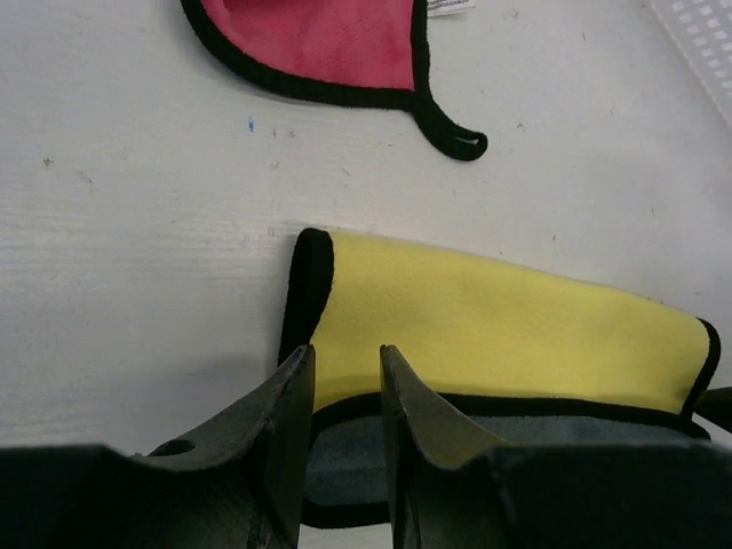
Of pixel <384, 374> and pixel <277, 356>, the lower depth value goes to pixel <384, 374>.
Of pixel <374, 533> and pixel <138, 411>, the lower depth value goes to pixel <138, 411>.
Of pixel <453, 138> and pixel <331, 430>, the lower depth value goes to pixel <331, 430>.
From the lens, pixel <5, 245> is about 6 inches away.
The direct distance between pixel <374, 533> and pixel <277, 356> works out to 4 inches.
